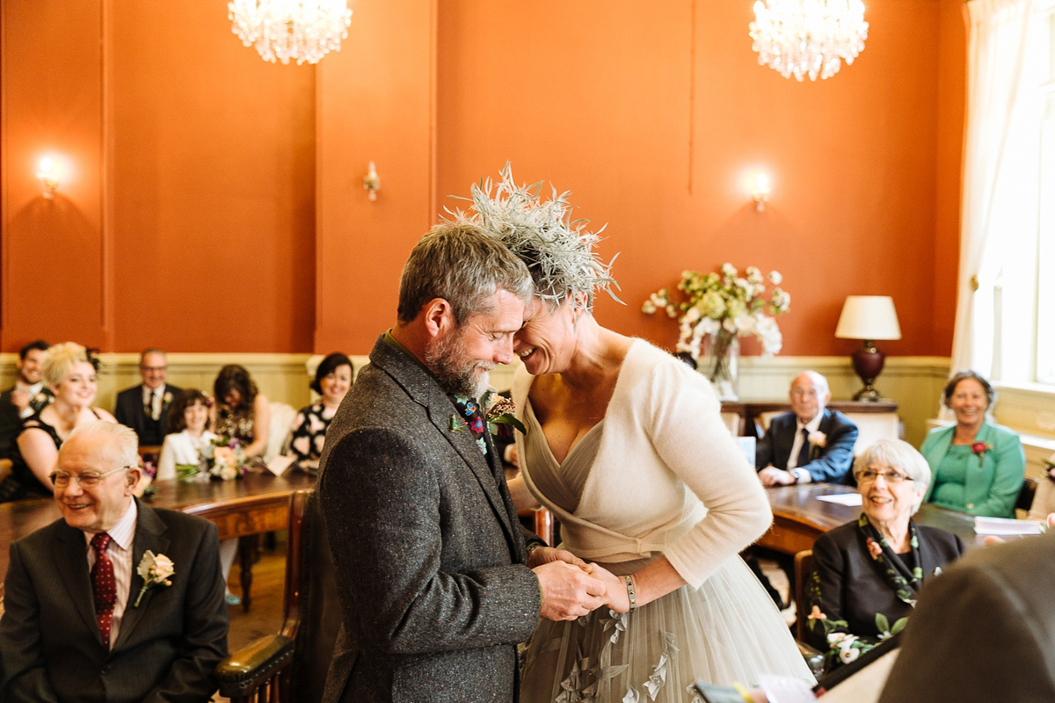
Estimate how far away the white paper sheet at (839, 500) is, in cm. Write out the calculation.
Opposite edges: (816, 499), (862, 499)
True size ≈ 21.6 cm
Size in pixels = 862 - 816 = 46 px
Focal length ≈ 790 px
Depth = focal length × true size / size in pixels = 790 × 21.6 / 46 = 371.0 cm
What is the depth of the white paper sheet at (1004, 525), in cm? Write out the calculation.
Opposite edges: (974, 524), (1042, 530)
True size ≈ 25.3 cm
Size in pixels = √((1042 - 974)² + (530 - 524)²) = 68 px
Depth = focal length × true size / size in pixels = 790 × 25.3 / 68 = 293.9 cm
